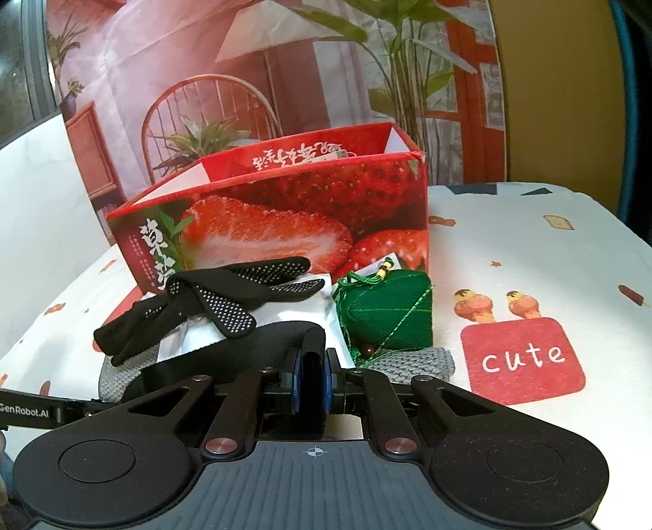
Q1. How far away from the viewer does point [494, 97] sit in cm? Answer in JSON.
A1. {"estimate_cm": 49.7}

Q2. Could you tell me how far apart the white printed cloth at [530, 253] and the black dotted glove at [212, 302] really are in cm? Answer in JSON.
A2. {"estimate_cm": 34.8}

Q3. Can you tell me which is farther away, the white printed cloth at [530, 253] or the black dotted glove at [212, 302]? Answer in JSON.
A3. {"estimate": "white printed cloth"}

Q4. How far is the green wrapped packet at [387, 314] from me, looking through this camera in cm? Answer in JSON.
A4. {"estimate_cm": 20.4}

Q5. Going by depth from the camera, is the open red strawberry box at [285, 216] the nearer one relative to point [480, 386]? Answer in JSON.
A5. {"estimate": false}

